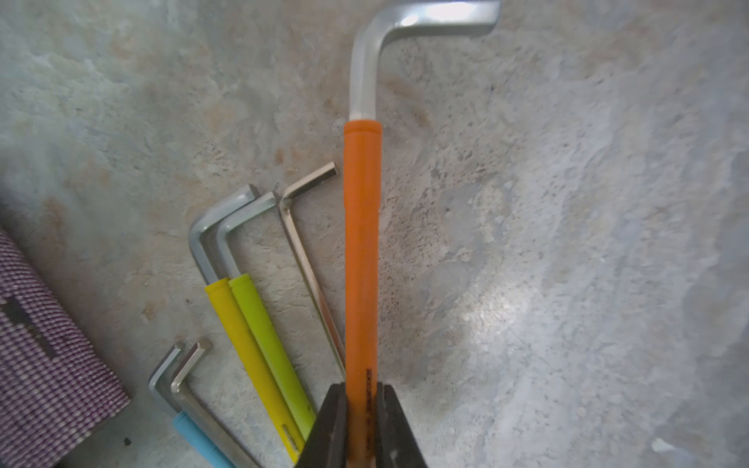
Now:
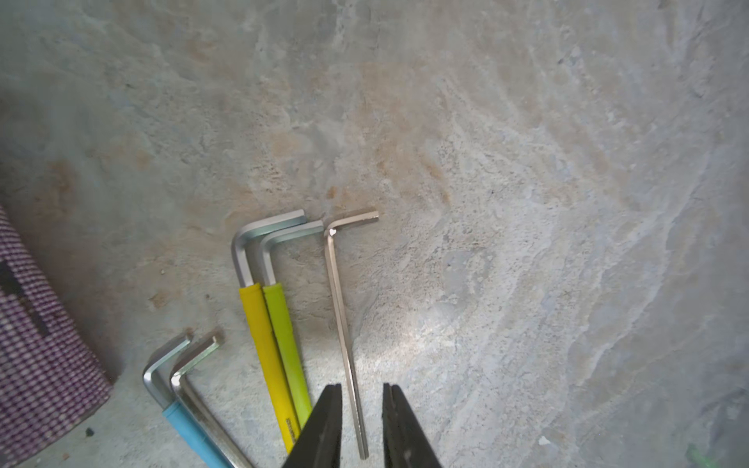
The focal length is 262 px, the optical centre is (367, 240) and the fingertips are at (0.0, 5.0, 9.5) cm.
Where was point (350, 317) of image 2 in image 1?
[332, 300]
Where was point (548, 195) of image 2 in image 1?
[591, 62]
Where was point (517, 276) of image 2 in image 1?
[560, 202]
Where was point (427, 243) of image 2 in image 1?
[410, 188]
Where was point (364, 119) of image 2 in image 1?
[296, 53]
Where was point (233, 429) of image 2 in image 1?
[242, 436]
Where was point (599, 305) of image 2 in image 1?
[735, 218]
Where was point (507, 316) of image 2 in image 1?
[555, 265]
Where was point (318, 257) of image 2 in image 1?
[282, 237]
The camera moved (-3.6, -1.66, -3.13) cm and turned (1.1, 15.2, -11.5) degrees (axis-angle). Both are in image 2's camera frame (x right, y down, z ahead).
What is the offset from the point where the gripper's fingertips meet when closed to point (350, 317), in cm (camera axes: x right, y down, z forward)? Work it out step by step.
In image 1: (332, 300)
Lens distortion: small
With the camera's turn undone = (332, 300) rotated by (-1.1, -15.2, 11.5) degrees = (244, 294)
Disparity in x = 244 - 350 = -106 px
Pixels from centre = 244 - 367 = -123 px
Depth = (focal length · move right - pixels from centre · move ahead) / disparity = (262 · (-3.6) - (-123) · (-3.13)) / (-106) = (-943.2 - 384.99) / (-106) = -1328.19 / (-106) = 12.5 cm
Right of the camera ≈ -0.8 cm
Down from the camera ≈ 3.4 cm
From the fingertips = (right, down, depth) - fingertips = (-0.8, 3.4, 12.5) - (0.0, 5.0, 9.5) = (-0.8, -1.6, 3.0) cm
Between the fingers? no
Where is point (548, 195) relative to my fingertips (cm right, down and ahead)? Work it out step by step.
In image 1: (591, 62)
Lens distortion: small
With the camera's turn undone = (591, 62) rotated by (-1.1, -15.2, 11.5) degrees = (513, 132)
Disparity in y = 132 - 195 = -63 px
Pixels from centre = 132 - 240 = -108 px
Depth = (focal length · move down - pixels from centre · move ahead) / disparity = (262 · (-1.66) - (-108) · (-3.13)) / (-63) = (-434.92 - 338.04) / (-63) = -772.96 / (-63) = 12.3 cm
Right of the camera = (x - centre x) · depth / focal length = (548 - 367) · 12.3 / 262 = 8.5 cm
Down from the camera = (y - centre y) · depth / focal length = (195 - 240) · 12.3 / 262 = -2.1 cm
From the fingertips = (right, down, depth) - fingertips = (8.5, -2.1, 12.3) - (0.0, 5.0, 9.5) = (8.5, -7.1, 2.8) cm
Between the fingers? no
